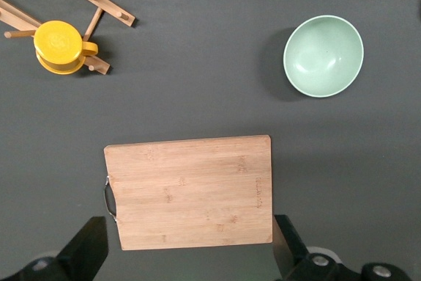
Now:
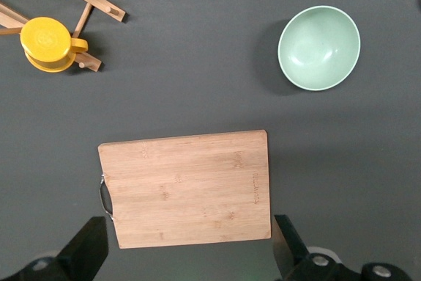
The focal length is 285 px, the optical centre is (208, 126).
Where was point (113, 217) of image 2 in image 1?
[116, 219]
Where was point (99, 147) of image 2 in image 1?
[105, 149]
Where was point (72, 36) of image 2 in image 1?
[83, 39]
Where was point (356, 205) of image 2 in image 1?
[357, 211]
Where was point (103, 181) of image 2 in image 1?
[108, 183]
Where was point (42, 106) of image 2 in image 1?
[49, 107]
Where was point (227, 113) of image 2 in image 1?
[232, 118]
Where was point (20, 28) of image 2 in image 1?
[33, 31]
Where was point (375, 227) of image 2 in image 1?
[375, 233]
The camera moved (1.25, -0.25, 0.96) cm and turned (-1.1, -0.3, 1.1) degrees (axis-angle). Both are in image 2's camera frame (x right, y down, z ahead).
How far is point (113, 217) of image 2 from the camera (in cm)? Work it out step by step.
Same point in image 1: (116, 219)
Lens distortion: small
Without the rotation = (116, 219) rotated by (1.1, 0.3, -1.1) degrees = (120, 215)
Parallax in x = 120 − 113 = 7 px, too small to triangulate
Estimated depth ≈ 59.8 cm
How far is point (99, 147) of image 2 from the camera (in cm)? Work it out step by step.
Same point in image 1: (105, 149)
Lens distortion: small
Without the rotation = (105, 149) rotated by (1.1, 0.3, -1.1) degrees = (107, 145)
Parallax in x = 107 − 99 = 8 px, too small to triangulate
Estimated depth ≈ 55.8 cm
